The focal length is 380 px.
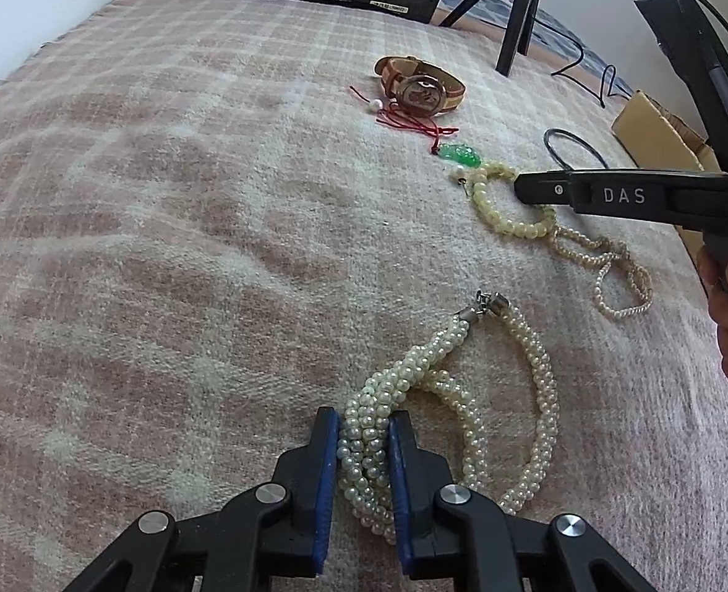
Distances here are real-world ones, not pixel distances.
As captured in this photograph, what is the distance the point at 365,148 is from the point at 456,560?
0.186m

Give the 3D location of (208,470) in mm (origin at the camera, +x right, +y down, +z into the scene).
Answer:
(-47, 52, 99)

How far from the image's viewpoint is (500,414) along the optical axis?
0.431 feet

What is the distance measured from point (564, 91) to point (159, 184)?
44.2cm

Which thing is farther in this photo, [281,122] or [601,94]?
[601,94]

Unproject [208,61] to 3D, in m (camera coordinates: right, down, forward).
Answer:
(-0.108, -0.168, 0.216)

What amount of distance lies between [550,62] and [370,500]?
583 mm

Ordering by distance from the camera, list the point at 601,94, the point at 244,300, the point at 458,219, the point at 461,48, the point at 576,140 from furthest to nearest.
the point at 601,94
the point at 461,48
the point at 576,140
the point at 458,219
the point at 244,300

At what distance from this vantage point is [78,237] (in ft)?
0.410

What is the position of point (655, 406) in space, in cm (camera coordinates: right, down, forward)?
(15.1, 5.3, 14.8)

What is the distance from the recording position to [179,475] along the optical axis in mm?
96

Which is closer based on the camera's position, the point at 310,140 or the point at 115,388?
the point at 115,388

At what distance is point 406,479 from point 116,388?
0.095m

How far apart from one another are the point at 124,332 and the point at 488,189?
189mm

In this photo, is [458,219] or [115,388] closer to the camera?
[115,388]

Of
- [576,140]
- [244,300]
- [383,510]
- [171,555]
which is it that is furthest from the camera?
[576,140]

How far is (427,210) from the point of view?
0.176 meters

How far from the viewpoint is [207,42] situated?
0.236 m

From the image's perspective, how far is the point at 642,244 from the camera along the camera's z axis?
22.0 cm

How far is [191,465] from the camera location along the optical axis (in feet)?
0.323

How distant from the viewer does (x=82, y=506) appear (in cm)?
8.1

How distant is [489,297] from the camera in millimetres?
157

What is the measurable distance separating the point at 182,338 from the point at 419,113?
20.1cm
